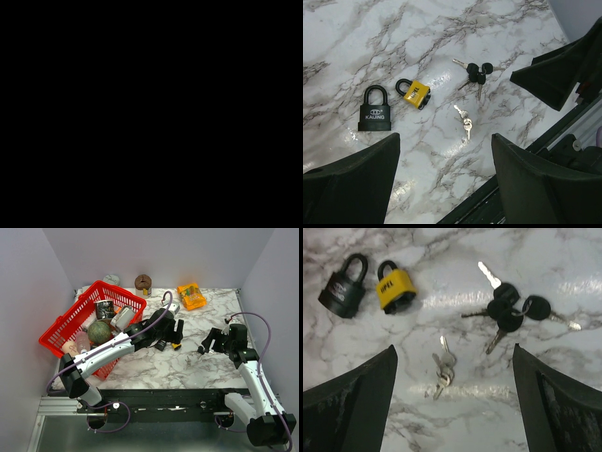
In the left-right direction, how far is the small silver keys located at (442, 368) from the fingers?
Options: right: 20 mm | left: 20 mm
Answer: left: 20 mm
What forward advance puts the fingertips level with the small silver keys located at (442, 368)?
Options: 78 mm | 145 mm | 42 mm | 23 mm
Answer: 78 mm
